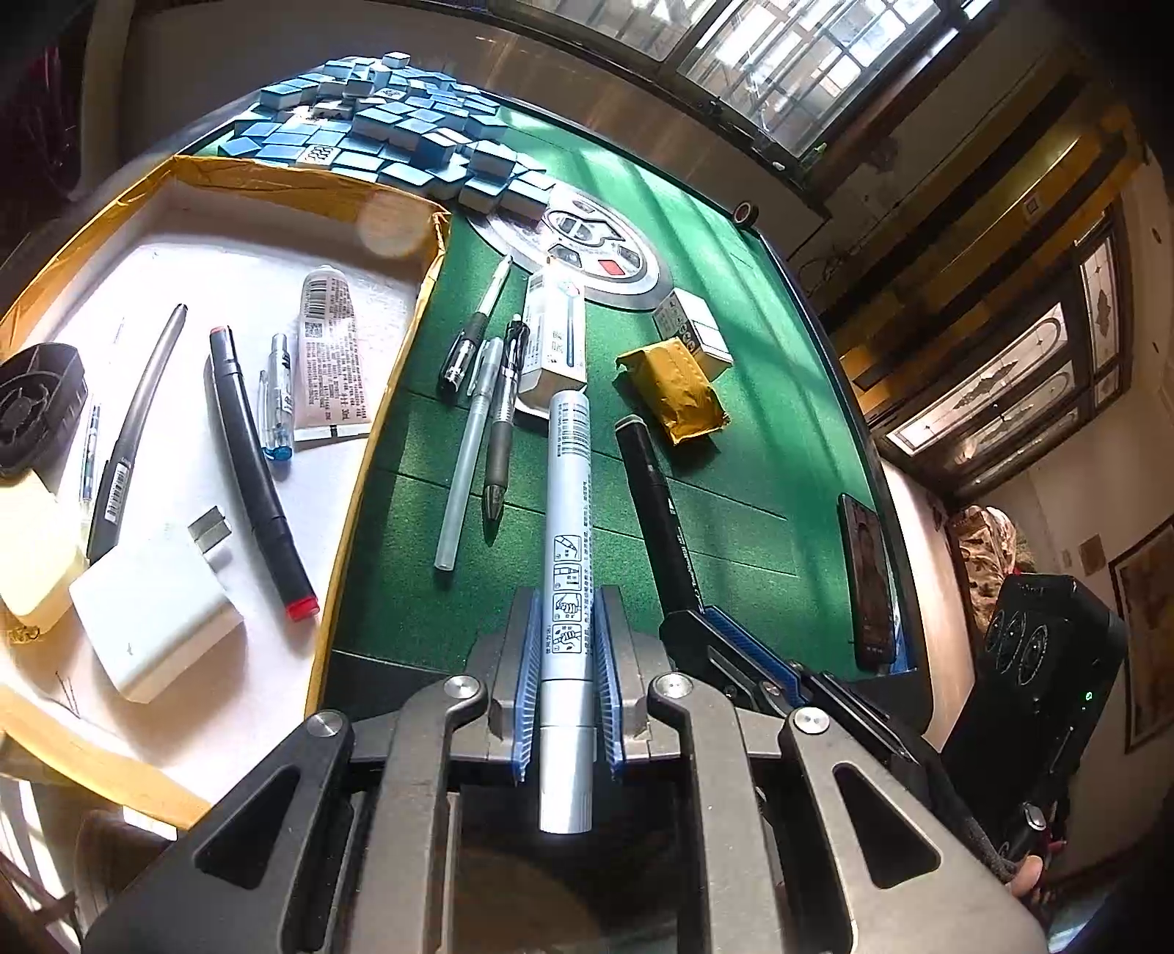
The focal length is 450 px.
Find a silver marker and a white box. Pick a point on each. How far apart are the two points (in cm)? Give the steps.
Silver marker: at (567, 514), depth: about 13.7 cm
White box: at (555, 346), depth: about 26.6 cm
Difference in the image plane: about 9.3 cm
Depth difference = 26.6 - 13.7 = 12.9 cm
Distance = sqrt(difference in the image plane^2 + depth difference^2) = sqrt(9.3^2 + 12.9^2) = 15.9 cm
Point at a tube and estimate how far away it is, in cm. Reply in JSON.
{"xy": [332, 353], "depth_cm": 18.9}
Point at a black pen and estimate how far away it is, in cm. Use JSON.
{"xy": [470, 338], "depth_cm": 24.8}
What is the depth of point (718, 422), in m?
0.319
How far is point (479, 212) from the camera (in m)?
0.338
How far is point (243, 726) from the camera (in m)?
0.112
